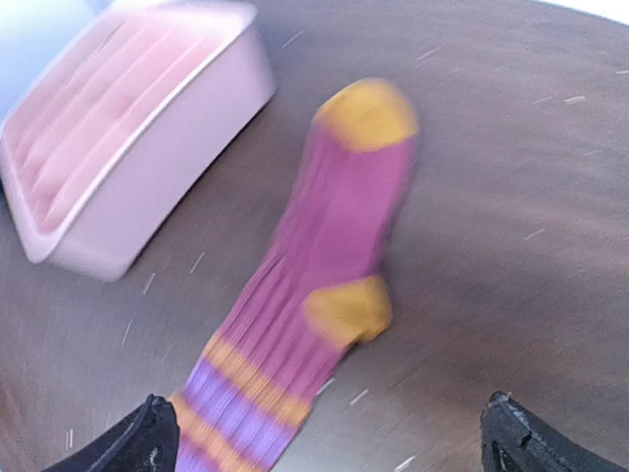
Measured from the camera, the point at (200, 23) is 28.6cm away.
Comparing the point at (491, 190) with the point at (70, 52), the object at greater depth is the point at (70, 52).
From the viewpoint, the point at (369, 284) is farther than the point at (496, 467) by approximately 13.6cm.
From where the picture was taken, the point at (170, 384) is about 22.6cm away.
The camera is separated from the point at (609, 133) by 21.1cm.
